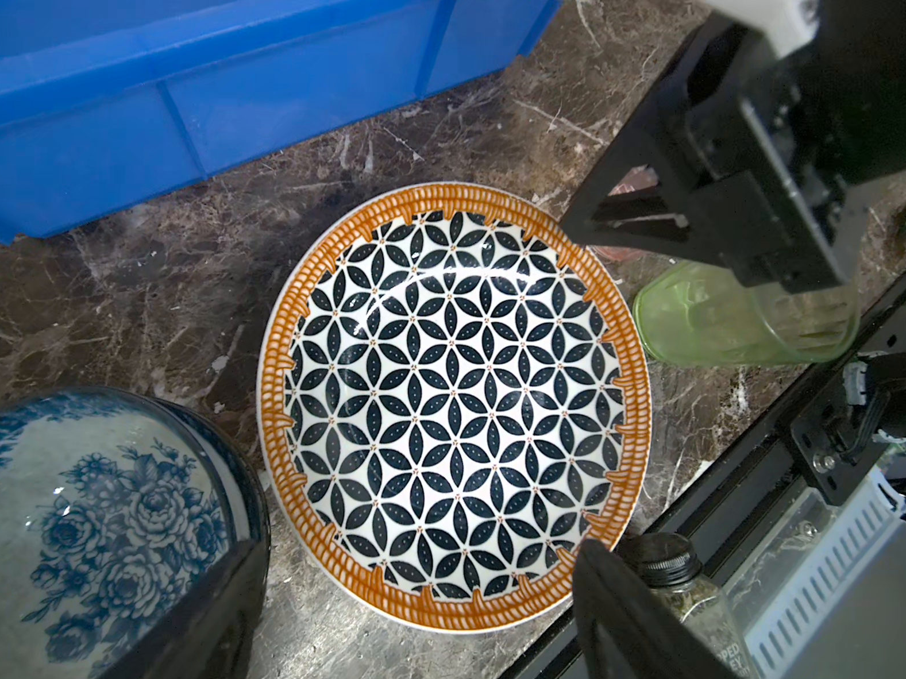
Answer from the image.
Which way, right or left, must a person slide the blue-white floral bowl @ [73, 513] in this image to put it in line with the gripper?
right
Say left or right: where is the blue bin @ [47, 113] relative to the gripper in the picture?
left
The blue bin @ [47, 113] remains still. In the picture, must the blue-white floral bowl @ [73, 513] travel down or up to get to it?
up
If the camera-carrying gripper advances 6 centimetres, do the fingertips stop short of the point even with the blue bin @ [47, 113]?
yes
